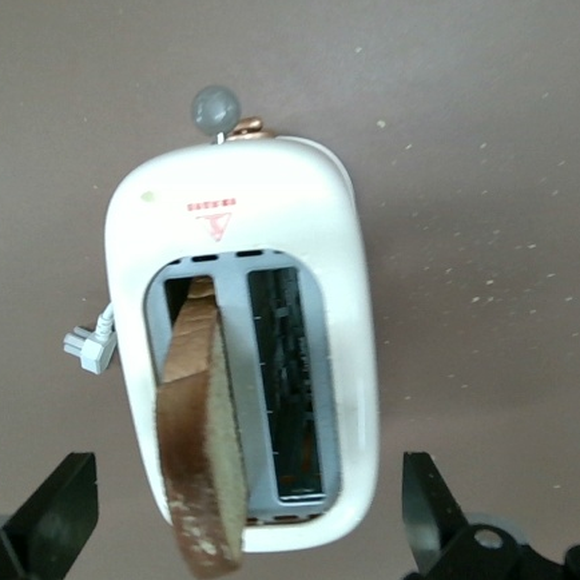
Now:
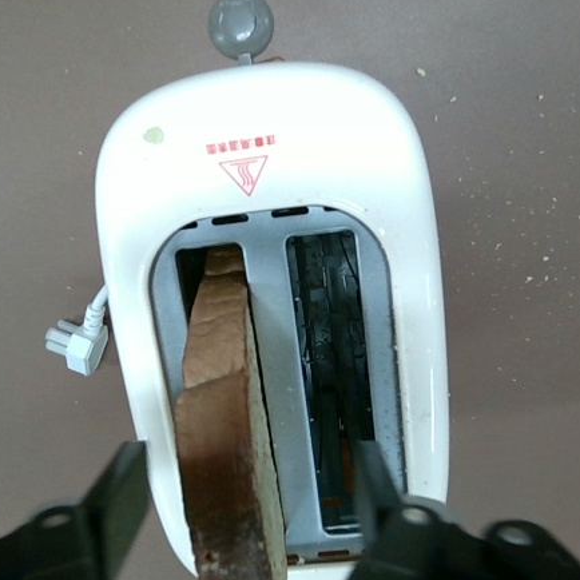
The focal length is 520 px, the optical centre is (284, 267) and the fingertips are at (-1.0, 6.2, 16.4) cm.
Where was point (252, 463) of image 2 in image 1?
[206, 435]
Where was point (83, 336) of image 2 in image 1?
[95, 340]
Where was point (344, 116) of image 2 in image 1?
[288, 184]
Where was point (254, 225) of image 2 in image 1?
[223, 262]
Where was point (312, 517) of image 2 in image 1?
[268, 488]
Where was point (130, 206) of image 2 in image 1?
[131, 247]
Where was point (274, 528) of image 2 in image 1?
[230, 488]
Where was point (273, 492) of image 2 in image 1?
[234, 465]
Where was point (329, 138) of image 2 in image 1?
[277, 200]
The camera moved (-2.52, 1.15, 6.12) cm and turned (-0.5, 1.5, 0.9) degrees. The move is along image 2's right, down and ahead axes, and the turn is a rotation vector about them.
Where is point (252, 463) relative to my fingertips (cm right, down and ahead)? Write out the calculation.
Match in image 1: (206, 435)
Lens distortion: small
Corrected for the turn = (206, 435) rotated by (0.5, -1.5, -0.9) degrees = (195, 432)
Parallax in x = 195 - 252 = -57 px
Pixels from centre = 195 - 284 = -89 px
Depth = (focal length * move right - pixels from centre * move ahead) / parallax = (520 * (-2.52) - (-89) * 6.12) / (-57) = (-1310.4 - (-544.68)) / (-57) = -765.72 / (-57) = 13.4 cm
Right of the camera = (x - centre x) * depth / focal length = (252 - 284) * 13.4 / 520 = -0.8 cm
Down from the camera = (y - centre y) * depth / focal length = (463 - 267) * 13.4 / 520 = 5.1 cm
Offset = (right, down, depth) - fingertips = (-0.8, 5.1, 13.4) - (-1.0, 6.2, 16.4) = (0.2, -1.1, -3.0) cm
Is that point where the fingertips would close? maybe
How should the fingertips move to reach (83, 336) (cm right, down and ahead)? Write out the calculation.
Match in image 1: (95, 340)
Lens distortion: small
Corrected for the turn = (95, 340) rotated by (0.5, -1.5, -0.9) degrees = (81, 339)
Parallax in y = 339 - 336 = 3 px, too small to triangulate
Depth ~ 35.4 cm
Right of the camera = (x - centre x) * depth / focal length = (83 - 284) * 35.4 / 520 = -13.7 cm
Down from the camera = (y - centre y) * depth / focal length = (336 - 267) * 35.4 / 520 = 4.7 cm
Offset = (right, down, depth) - fingertips = (-13.7, 4.7, 35.4) - (-1.0, 6.2, 16.4) = (-12.7, -1.5, 19.0) cm
Is that point where the fingertips would close? no
